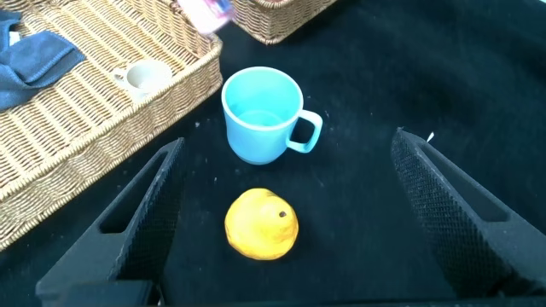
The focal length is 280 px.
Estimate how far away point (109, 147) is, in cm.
29.4
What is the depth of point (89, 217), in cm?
29.2
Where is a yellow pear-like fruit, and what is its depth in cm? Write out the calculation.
Position in the image: (262, 227)
Edges: (235, 200), (287, 252)
Apparent size = √((287 - 235)² + (252 - 200)²) = 74 px
Actual size ≈ 6.9 cm
Depth = focal length × actual size / apparent size = 280 × 6.9 / 74 = 26.1 cm
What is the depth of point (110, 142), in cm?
29.1
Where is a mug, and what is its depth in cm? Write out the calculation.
Position in the image: (145, 78)
Edges: (123, 88), (163, 62)
Apparent size = √((163 - 123)² + (88 - 62)²) = 48 px
Actual size ≈ 5.6 cm
Depth = focal length × actual size / apparent size = 280 × 5.6 / 48 = 32.7 cm
